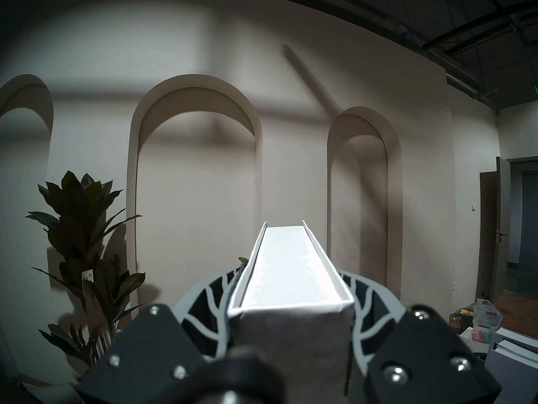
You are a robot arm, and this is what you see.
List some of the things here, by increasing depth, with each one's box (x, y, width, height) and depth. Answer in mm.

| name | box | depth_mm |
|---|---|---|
| green potted plant | [26, 171, 119, 195] | 1040 |
| clear plastic container | [471, 324, 22, 20] | 1424 |
| clear plastic container | [473, 299, 30, 33] | 1599 |
| gray door | [490, 157, 21, 146] | 2751 |
| gray door | [476, 171, 23, 128] | 2947 |

